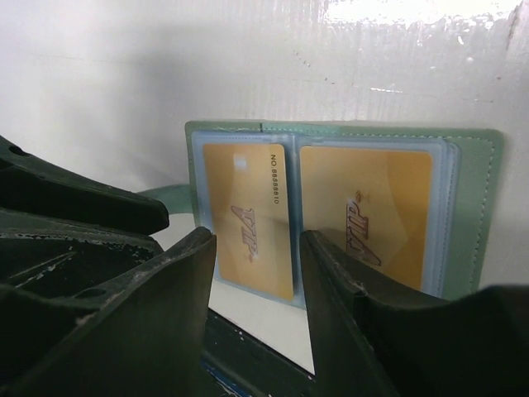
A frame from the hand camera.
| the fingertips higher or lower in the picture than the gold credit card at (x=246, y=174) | lower |
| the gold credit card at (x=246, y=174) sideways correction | 0.8cm to the left |
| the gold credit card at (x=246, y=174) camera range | 17.3cm |
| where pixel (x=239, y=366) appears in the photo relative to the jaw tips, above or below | below |
